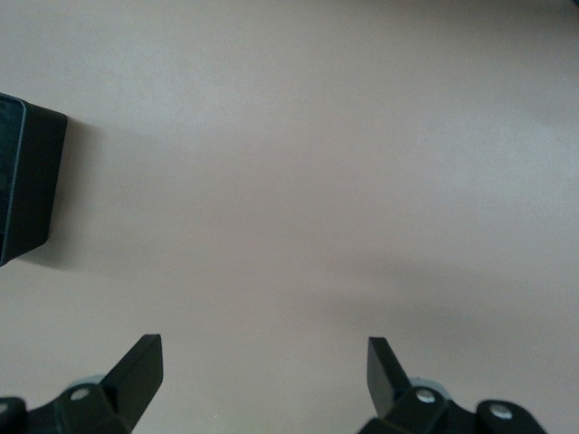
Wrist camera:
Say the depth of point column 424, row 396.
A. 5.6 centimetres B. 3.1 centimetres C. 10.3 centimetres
C
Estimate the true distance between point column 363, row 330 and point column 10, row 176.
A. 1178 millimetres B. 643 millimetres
B
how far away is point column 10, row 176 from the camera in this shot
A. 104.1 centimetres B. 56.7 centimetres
B
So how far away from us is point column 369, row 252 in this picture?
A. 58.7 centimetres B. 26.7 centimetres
A
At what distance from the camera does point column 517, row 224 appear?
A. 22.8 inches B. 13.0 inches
A
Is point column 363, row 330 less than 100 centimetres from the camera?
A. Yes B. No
A
